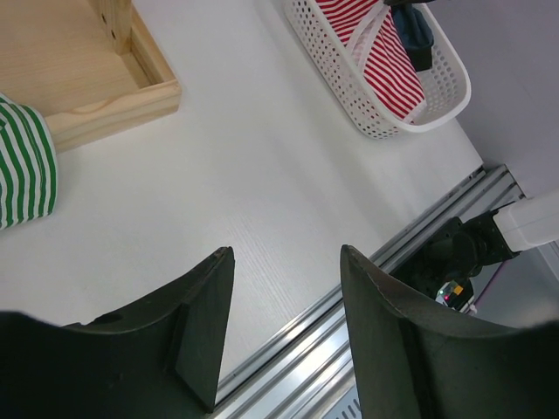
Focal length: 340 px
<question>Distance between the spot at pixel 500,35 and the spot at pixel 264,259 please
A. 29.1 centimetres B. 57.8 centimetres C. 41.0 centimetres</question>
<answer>B</answer>
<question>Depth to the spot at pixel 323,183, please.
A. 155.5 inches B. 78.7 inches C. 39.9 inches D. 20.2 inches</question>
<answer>D</answer>
